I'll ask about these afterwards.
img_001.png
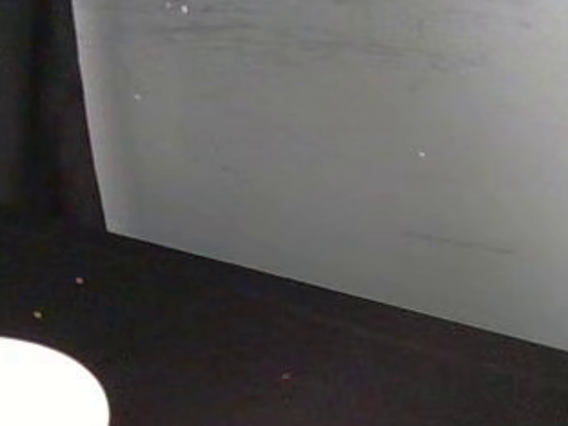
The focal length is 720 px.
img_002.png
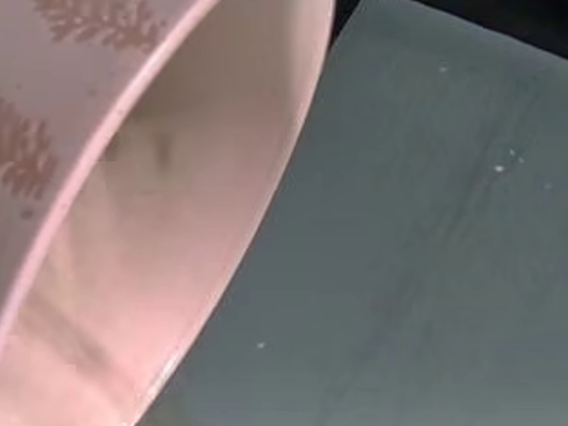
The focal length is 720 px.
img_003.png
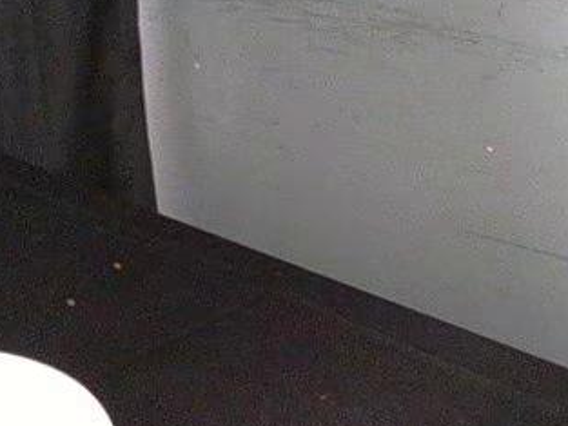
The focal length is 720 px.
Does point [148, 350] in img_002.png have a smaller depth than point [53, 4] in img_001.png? yes
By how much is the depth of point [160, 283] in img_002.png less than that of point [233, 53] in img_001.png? 65.6 cm
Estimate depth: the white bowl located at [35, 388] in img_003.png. 24.2 cm
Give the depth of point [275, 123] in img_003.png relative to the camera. 88.2 cm
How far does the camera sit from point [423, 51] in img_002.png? 90.7 cm
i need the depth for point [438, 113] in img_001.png 75.0 cm
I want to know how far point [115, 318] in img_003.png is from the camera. 43.8 cm
